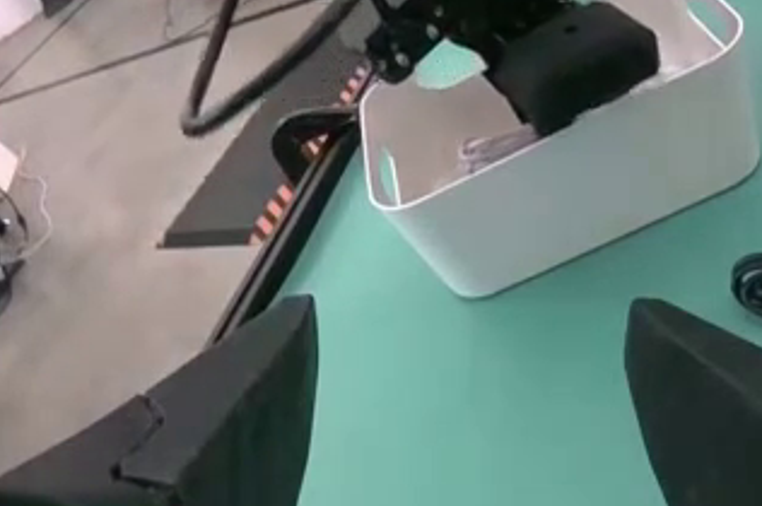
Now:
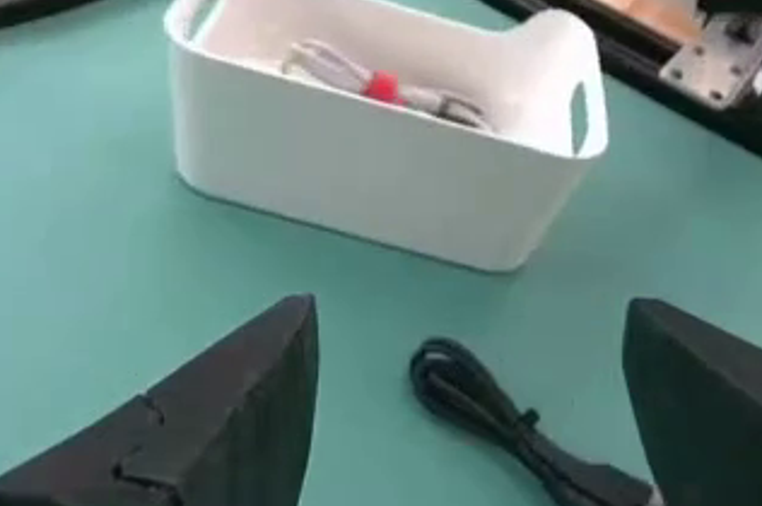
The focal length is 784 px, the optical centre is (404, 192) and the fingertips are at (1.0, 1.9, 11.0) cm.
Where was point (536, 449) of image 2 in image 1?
out of view
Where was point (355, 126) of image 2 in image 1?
[552, 164]
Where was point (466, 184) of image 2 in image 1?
[664, 136]
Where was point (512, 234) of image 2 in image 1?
[734, 143]
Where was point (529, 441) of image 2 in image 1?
out of view
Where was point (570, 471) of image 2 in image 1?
out of view
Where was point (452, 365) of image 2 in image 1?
out of view
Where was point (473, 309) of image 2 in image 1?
[748, 220]
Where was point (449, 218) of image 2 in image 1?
[674, 170]
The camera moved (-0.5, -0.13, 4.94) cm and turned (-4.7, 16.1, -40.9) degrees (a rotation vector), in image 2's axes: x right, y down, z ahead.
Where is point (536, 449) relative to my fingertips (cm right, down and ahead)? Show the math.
In image 1: out of view, so can't triangulate
Depth by eye ≈ 29.4 cm
Right of the camera = (x − centre x) × depth ÷ focal length = (536 − 404) × 29.4 ÷ 784 = 4.9 cm
Down from the camera = (y − centre y) × depth ÷ focal length = (449 − 192) × 29.4 ÷ 784 = 9.6 cm
From the fingertips = (right, down, depth) − fingertips = (4.9, 9.6, 29.4) − (1.0, 1.9, 11.0) = (3.9, 7.7, 18.4) cm
Would the fingertips close on that exact spot? no
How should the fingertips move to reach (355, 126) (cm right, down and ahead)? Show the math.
In image 1: (552, 164)
Lens distortion: small
Without the rotation = (552, 164) rotated by (4.7, -16.1, 40.9) degrees = (352, 133)
Disparity in y = 133 − 126 = 7 px, too small to triangulate
Depth by eye ≈ 32.4 cm
Right of the camera = (x − centre x) × depth ÷ focal length = (355 − 404) × 32.4 ÷ 784 = -2.0 cm
Down from the camera = (y − centre y) × depth ÷ focal length = (126 − 192) × 32.4 ÷ 784 = -2.7 cm
From the fingertips = (right, down, depth) − fingertips = (-2.0, -2.7, 32.4) − (1.0, 1.9, 11.0) = (-3.0, -4.6, 21.4) cm
Would the fingertips close on that exact spot? no
